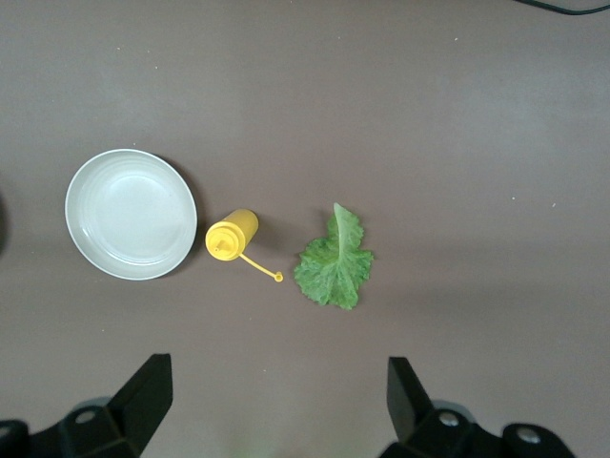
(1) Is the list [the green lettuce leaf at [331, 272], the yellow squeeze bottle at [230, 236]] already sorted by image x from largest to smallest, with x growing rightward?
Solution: yes
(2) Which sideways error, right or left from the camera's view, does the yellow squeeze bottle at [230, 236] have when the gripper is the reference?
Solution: left
